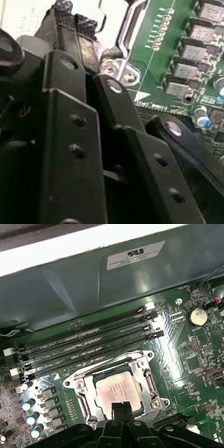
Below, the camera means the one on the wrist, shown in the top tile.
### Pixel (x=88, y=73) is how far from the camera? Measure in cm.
12.7 cm

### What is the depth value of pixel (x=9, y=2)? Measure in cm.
17.8 cm

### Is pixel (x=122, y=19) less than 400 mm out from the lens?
yes

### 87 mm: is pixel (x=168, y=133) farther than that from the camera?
yes

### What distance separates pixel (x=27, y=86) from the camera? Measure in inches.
4.3 in

